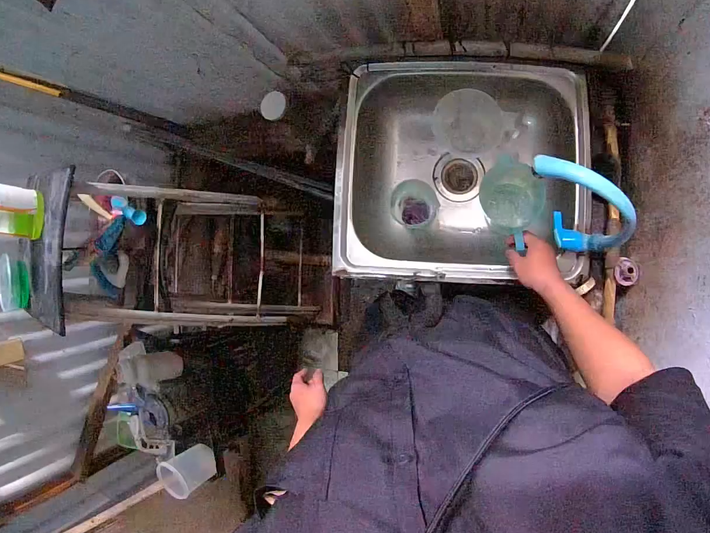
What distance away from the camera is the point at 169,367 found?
95.7 cm

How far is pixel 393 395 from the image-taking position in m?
0.292

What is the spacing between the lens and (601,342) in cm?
36.7

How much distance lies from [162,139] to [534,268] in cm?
136.0

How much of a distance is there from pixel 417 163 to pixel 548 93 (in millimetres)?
322

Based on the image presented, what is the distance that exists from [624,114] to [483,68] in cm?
30.1

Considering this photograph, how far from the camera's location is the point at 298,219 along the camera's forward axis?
131.2 cm

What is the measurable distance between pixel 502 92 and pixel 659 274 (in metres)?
0.470

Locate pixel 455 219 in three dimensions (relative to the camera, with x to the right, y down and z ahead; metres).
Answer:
(0.214, -0.101, 0.744)

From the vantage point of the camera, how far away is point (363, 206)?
0.811 metres

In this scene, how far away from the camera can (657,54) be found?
0.351 m

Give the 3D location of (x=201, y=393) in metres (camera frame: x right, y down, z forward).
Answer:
(-0.452, 0.364, 0.928)

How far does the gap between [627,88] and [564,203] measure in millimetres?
271

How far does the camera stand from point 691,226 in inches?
12.85

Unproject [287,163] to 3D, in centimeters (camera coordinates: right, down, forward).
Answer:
(-24.8, -36.2, 123.8)

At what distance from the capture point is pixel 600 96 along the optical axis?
515 millimetres

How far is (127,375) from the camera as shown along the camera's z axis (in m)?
0.955

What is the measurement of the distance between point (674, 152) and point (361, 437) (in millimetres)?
564
